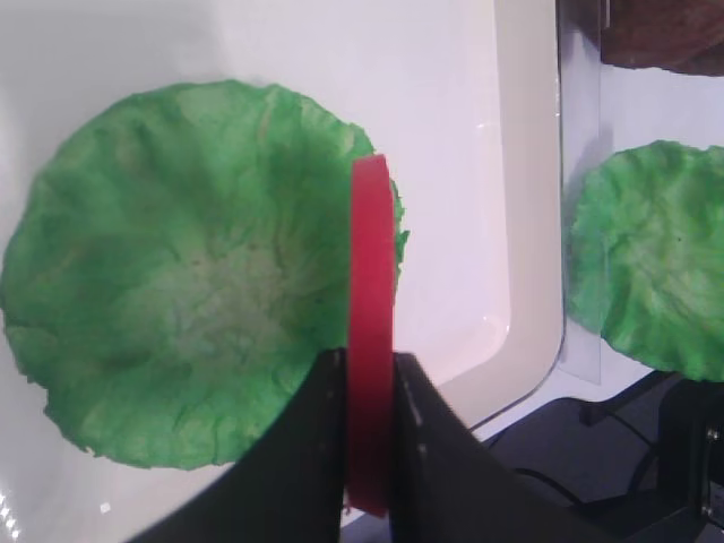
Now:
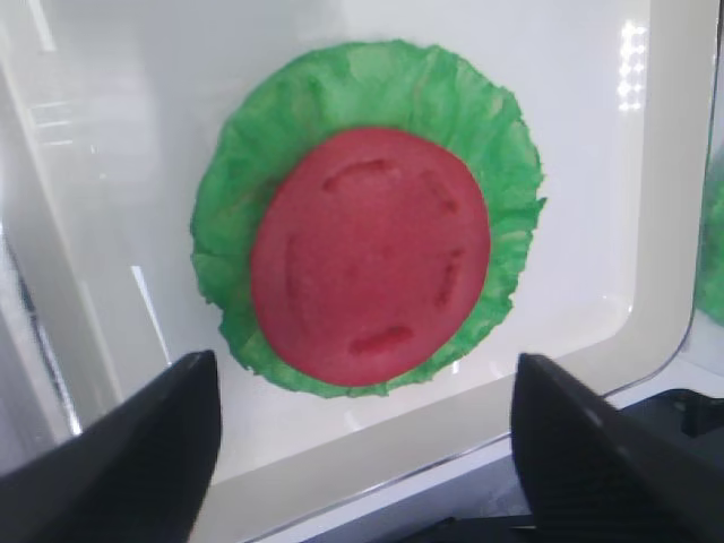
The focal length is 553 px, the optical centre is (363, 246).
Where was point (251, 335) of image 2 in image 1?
[89, 412]
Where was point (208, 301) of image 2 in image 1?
[30, 380]
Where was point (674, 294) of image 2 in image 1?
[545, 311]
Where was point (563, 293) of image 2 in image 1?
[442, 320]
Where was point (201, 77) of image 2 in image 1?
[9, 125]
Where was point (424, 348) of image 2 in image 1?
hidden
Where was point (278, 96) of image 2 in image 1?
[98, 144]
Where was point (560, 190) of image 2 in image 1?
[423, 218]
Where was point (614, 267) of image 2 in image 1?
[489, 289]
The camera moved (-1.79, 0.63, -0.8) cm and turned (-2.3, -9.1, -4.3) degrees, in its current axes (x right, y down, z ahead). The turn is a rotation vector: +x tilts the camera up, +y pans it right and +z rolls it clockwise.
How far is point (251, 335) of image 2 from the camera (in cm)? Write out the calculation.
In image 1: (89, 412)
Lens distortion: small
Corrected for the turn = (89, 412) rotated by (2.3, 9.1, 4.3) degrees = (184, 362)
Disparity in x = 184 − 251 = -67 px
Pixels from centre = 184 − 363 = -179 px
Depth = (focal length × move right − pixels from centre × move ahead) ÷ disparity = (553 × (-1.79) − (-179) × (-0.8)) ÷ (-67) = (-989.87 − 143.2) ÷ (-67) = -1133.07 ÷ (-67) = 16.9 cm
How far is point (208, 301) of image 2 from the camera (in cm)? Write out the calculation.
In image 1: (30, 380)
Lens distortion: small
Corrected for the turn = (30, 380) rotated by (2.3, 9.1, 4.3) degrees = (135, 327)
Disparity in x = 135 − 208 = -73 px
Pixels from centre = 135 − 363 = -228 px
Depth = (focal length × move right − pixels from centre × move ahead) ÷ disparity = (553 × (-1.79) − (-228) × (-0.8)) ÷ (-73) = (-989.87 − 182.4) ÷ (-73) = -1172.27 ÷ (-73) = 16.1 cm
